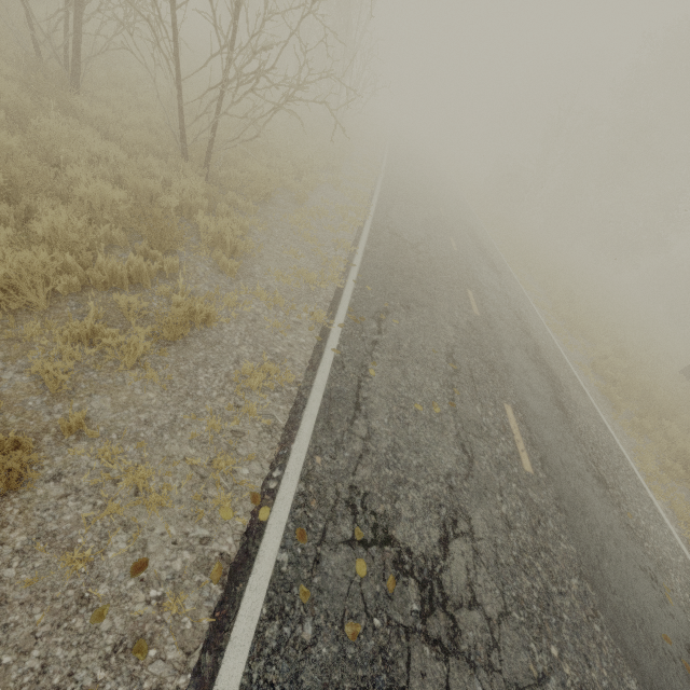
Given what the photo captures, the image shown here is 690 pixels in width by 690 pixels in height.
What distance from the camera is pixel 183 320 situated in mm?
4352

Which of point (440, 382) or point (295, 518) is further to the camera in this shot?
point (440, 382)

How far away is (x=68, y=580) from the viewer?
2523 millimetres

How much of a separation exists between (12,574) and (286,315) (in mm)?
4370

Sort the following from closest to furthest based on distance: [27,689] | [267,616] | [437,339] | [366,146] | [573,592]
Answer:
[27,689]
[267,616]
[573,592]
[437,339]
[366,146]

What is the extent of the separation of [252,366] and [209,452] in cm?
130

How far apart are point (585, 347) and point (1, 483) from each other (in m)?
15.6

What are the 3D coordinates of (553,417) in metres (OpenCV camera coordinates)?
(4.38, 1.53, 7.24)

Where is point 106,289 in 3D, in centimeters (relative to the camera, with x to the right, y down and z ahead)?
(-318, -74, 460)

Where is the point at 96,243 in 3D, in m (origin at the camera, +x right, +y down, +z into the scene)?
(-3.54, -1.45, 4.91)

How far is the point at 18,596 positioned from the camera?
93.0 inches

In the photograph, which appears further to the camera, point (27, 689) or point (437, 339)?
point (437, 339)

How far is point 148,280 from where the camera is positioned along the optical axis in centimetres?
489

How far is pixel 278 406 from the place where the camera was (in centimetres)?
445

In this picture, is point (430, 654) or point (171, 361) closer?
point (430, 654)

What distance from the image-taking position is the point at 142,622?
254cm

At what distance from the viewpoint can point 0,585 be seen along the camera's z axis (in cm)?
236

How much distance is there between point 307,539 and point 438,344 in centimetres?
492

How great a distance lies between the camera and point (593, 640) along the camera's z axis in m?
3.83

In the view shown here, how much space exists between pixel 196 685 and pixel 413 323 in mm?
6301

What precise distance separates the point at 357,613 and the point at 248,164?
10412 millimetres

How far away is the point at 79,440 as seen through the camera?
3199 millimetres

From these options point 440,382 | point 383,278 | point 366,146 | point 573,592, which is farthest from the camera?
point 366,146
